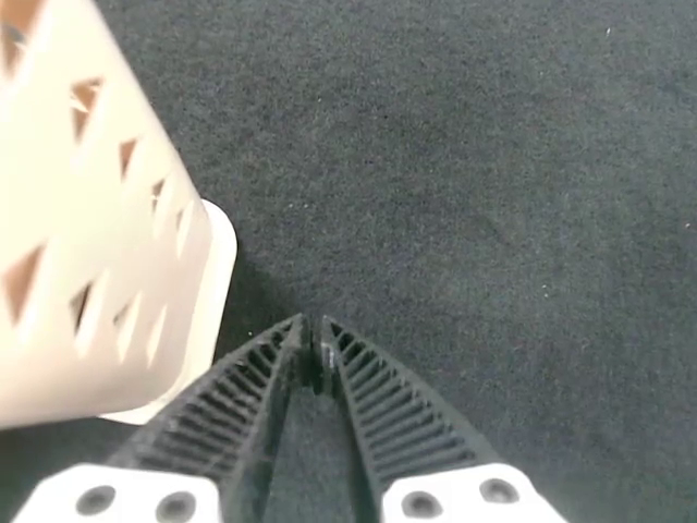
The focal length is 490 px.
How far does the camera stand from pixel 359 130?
181mm

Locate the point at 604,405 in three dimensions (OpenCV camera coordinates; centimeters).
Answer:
(8.0, 4.7, 16.0)

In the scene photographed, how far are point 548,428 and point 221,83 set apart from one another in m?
0.164

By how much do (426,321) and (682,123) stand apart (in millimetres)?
132

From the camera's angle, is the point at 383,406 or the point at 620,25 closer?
the point at 383,406

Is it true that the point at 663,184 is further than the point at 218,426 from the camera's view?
Yes

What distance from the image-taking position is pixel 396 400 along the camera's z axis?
9.8 cm

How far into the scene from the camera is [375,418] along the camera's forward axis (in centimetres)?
9.4

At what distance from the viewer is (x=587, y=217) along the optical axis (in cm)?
17.9

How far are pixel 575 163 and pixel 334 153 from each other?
0.090 m

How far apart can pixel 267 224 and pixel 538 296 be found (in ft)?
0.315

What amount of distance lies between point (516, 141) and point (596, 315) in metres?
0.069

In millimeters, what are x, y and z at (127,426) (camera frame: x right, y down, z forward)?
(-68, 49, 147)

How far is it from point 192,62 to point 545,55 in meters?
0.137

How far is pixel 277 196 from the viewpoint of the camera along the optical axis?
0.561ft

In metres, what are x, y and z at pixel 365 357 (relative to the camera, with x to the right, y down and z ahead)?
(0.002, 0.022, 0.114)

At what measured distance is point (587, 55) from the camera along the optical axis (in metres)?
0.198

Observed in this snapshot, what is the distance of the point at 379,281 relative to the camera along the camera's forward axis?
6.52 inches

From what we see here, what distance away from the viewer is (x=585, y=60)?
198mm

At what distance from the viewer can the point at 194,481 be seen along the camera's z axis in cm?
7.4

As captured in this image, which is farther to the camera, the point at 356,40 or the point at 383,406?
the point at 356,40
